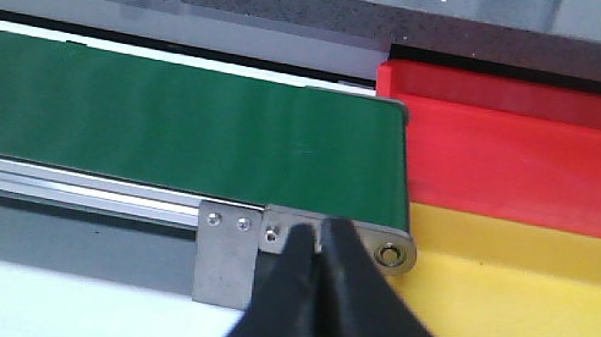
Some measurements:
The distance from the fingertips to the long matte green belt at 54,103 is 30.5 cm.
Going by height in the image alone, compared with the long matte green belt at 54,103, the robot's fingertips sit lower.
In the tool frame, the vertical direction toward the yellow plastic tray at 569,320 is down.
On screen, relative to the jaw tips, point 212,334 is lower.
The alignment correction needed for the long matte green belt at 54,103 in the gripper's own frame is 16.6 cm to the left and 5.9 cm down.
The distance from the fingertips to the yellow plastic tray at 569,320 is 30.5 cm.
